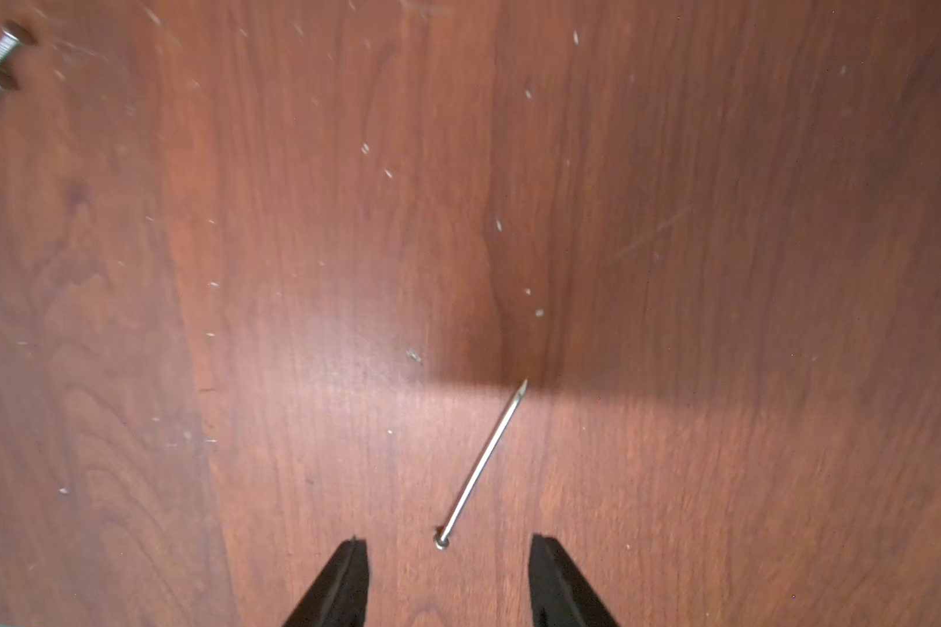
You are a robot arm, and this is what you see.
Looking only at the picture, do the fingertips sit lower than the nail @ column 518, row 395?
Yes.
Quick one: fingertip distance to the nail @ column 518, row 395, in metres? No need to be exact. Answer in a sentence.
The separation between the fingertips and the nail @ column 518, row 395 measures 0.06 metres.
